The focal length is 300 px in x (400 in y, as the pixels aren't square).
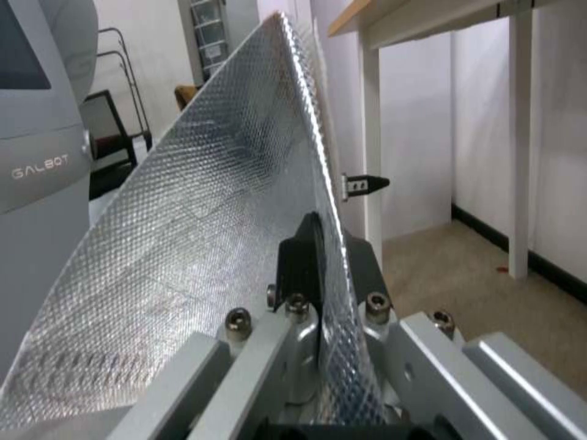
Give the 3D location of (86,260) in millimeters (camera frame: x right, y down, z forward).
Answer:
(-109, 15, 155)

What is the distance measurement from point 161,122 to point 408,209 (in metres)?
2.593

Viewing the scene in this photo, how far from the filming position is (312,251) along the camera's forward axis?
0.118 m

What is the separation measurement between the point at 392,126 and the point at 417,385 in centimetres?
130.2

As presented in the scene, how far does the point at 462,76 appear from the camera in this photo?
1.219m

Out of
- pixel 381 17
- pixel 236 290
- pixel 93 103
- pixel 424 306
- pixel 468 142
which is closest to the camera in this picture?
pixel 236 290

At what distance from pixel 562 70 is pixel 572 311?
0.522 metres

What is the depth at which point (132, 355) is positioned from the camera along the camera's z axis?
0.551ft

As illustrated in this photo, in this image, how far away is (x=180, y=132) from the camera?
158mm

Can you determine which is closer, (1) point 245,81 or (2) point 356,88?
(1) point 245,81

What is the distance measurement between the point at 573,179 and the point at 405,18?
71.0 centimetres

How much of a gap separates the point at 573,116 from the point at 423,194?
1.971 ft

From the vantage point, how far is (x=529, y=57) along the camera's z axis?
841mm

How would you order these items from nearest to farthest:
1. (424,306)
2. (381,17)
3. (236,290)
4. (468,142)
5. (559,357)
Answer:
(236,290) < (381,17) < (559,357) < (424,306) < (468,142)

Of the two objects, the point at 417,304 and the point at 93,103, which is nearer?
the point at 417,304

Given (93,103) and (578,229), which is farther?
(93,103)

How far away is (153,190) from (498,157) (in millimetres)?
1290

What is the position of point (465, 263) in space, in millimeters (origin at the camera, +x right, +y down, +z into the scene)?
(670, 119, 1144)

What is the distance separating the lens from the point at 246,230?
0.185m

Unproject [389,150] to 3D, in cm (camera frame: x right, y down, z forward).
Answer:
(42.2, -23.7, 130.0)

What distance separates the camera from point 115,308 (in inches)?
6.45

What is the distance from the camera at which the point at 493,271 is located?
42.34 inches

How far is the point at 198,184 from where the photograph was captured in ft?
0.559
